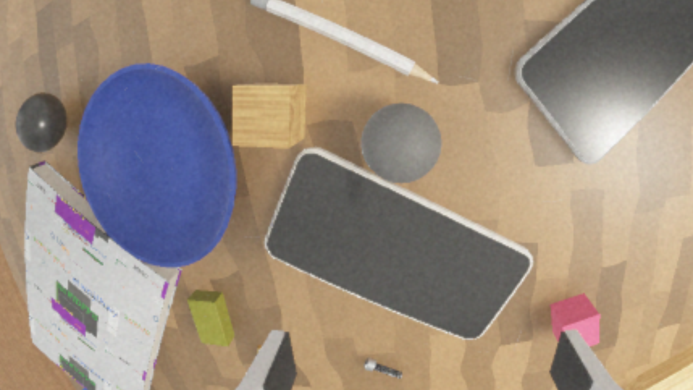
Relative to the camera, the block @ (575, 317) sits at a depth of 19.5 cm.
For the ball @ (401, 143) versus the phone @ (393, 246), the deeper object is the phone.
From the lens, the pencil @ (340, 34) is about 18.1 cm away.
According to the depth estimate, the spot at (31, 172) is 22.9 cm from the camera.
